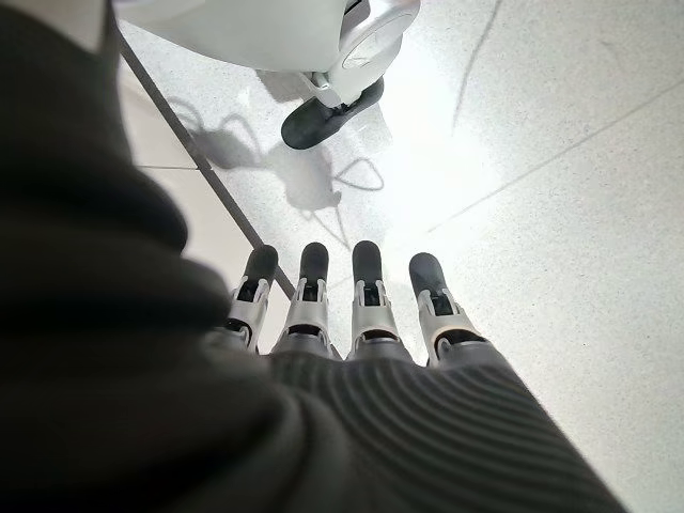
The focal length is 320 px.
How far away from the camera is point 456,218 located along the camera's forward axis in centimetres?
53.8

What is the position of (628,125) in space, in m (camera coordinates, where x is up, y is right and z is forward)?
(0.199, 0.468, 0.465)

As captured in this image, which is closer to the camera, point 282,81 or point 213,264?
point 213,264

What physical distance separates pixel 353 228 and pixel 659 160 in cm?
47.1

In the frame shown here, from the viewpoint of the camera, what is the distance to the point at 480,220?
0.53m

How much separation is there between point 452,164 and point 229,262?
1.266 feet

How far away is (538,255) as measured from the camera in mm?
527

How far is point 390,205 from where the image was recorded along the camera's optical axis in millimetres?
552

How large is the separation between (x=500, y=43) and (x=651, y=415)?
26.58 inches

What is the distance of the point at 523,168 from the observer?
503 mm

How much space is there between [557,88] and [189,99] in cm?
59.1

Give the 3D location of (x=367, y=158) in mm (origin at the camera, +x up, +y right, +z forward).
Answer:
(171, 90, 543)

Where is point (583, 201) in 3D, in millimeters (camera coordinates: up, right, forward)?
(90, 421, 498)

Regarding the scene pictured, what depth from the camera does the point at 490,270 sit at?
0.55 metres

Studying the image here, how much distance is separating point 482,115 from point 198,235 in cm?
46.1

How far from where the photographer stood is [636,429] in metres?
0.55

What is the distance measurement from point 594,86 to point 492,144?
0.16m

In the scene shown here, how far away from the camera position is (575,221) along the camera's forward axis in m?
0.51

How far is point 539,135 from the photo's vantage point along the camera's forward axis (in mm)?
489

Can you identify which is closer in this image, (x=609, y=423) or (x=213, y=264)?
(x=213, y=264)

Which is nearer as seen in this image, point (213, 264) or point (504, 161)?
point (213, 264)
